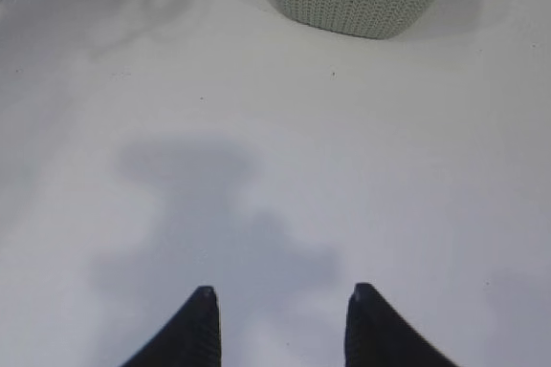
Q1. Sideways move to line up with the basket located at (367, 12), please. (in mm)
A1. Roughly 72 millimeters to the right for the basket located at (367, 12).

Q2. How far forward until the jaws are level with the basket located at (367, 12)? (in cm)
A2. That'd be 28.8 centimeters.

